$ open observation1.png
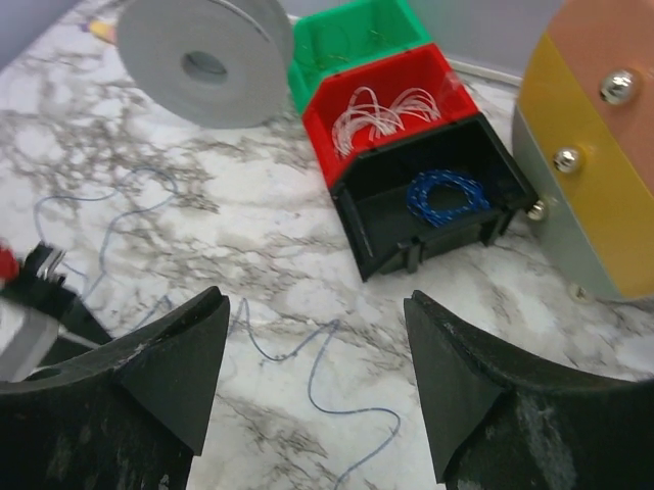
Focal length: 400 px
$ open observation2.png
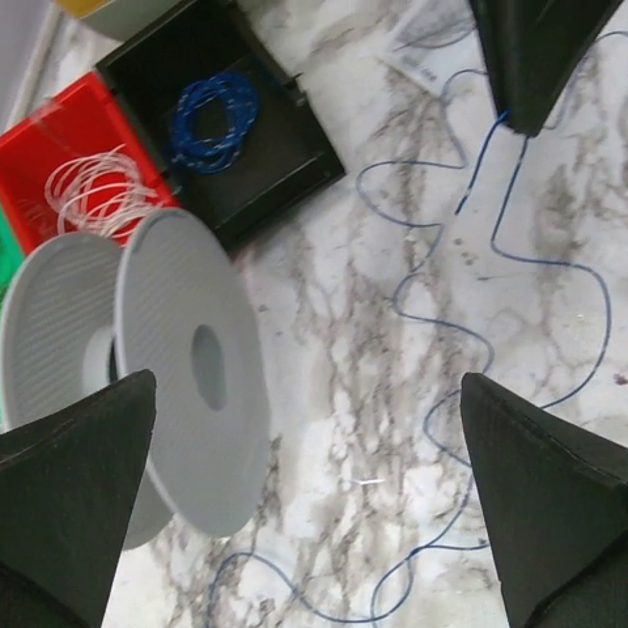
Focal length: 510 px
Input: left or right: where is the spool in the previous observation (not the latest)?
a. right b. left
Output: b. left
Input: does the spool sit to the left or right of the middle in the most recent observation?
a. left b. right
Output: a. left
